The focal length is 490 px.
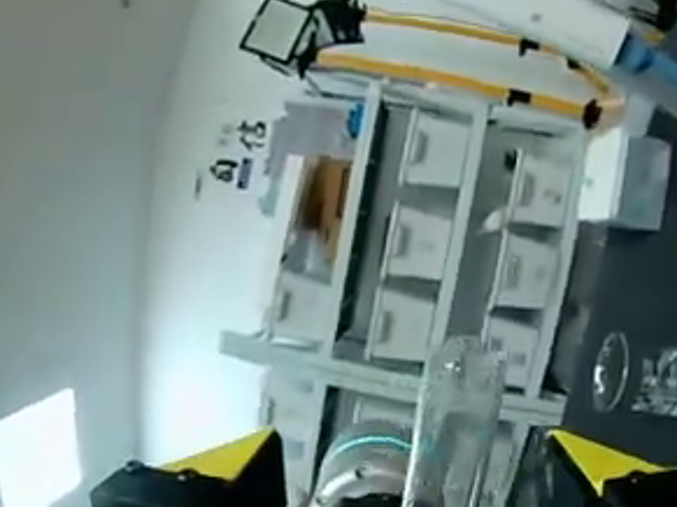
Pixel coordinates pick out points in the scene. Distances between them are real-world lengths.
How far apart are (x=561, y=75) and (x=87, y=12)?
2226mm

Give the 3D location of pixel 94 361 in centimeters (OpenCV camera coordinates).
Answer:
(-135.1, 57.0, 240.3)

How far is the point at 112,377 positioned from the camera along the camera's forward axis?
8.490ft

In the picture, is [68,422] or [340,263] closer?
[340,263]

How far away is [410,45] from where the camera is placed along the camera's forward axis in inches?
88.60

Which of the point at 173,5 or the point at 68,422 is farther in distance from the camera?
the point at 173,5

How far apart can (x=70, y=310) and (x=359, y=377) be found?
1465mm

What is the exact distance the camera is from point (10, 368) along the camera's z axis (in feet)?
5.897

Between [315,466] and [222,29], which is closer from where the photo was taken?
[315,466]

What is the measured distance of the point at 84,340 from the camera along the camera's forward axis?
2312 millimetres

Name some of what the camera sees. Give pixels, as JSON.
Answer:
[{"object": "small glass vessel", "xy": [643, 377]}, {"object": "tube", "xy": [445, 440]}]

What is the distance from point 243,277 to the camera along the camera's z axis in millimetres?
2558

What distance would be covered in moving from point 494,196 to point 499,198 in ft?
0.078

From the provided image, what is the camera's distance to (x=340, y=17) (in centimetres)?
189.6

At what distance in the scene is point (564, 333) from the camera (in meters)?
1.947

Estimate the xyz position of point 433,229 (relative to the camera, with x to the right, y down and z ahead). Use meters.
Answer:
(0.358, -0.093, 1.829)

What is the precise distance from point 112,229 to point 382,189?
1.415 metres

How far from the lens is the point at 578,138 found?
1768 mm
